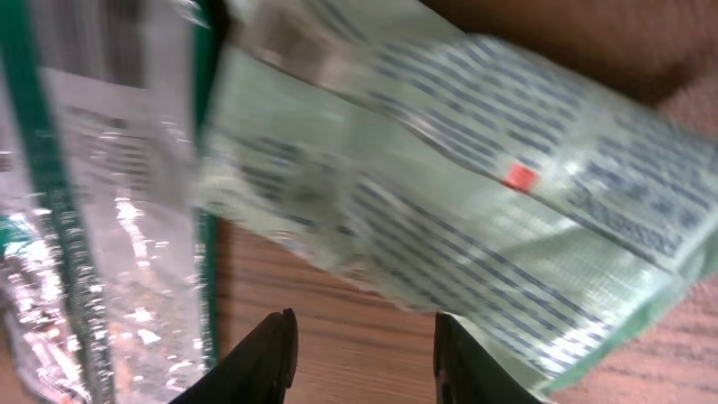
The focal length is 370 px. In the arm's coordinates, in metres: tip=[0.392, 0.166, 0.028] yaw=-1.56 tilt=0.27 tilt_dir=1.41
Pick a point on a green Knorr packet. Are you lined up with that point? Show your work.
Green Knorr packet: at (460, 175)
Spot straight below the gripper: (378, 276)
Gap right in the picture ≈ 0.022 m
Gap up in the picture ≈ 0.041 m
Picture right, in the arm's axes = (cos(yaw), sin(yaw)) = (cos(-1.56), sin(-1.56)) = (0.011, -1.000)
Picture up, in the arm's axes = (-sin(yaw), cos(yaw)) = (1.000, 0.011)
Move = gap right * picture right + gap up * picture up = 0.022 * (0.011, -1.000) + 0.041 * (1.000, 0.011) = (0.041, -0.022) m
Goal = tip + move = (0.392, 0.166) + (0.041, -0.022) = (0.433, 0.144) m
Distance to move = sqrt(0.041^2 + (-0.022)^2) = 0.047 m
Lined up (within 0.02 m)? 0.047 >= 0.02, so no
